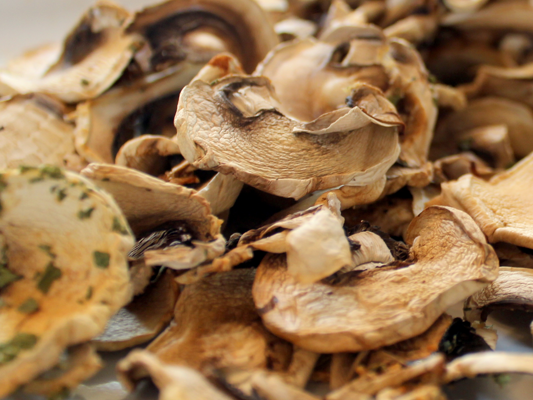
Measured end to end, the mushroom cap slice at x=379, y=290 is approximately 3.5 centimetres.
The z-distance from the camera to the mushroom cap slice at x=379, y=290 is 14.2 centimetres.
